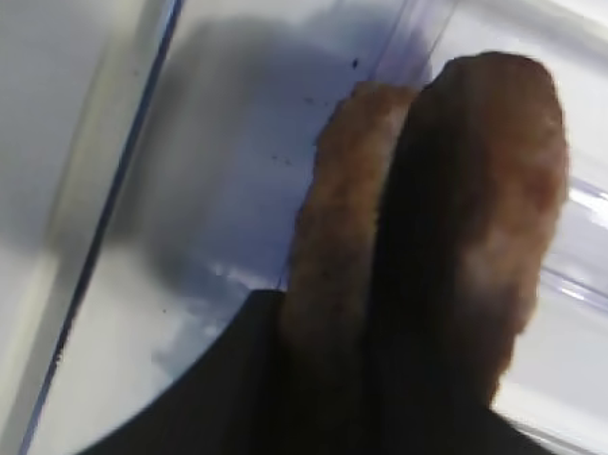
I want to know how far pixel (568,438) is from the camera. [centimetres]
22.4
Range to pixel (514,142) in centimetres?
10.6
How far off is pixel (147,250) from whoever took this picture in centimetres?
21.5
When you look at this photo, can you tell me which of the two, pixel (326,293) or pixel (214,235), is positioned farther away from the camera that took it?
pixel (214,235)
Camera-to-pixel (392,305) range in centimetres?
11.3
Depth to pixel (474,257), please. [centimetres]
10.6
How far are pixel (568,438) and pixel (392,305) from each other in centimetres?
14.4
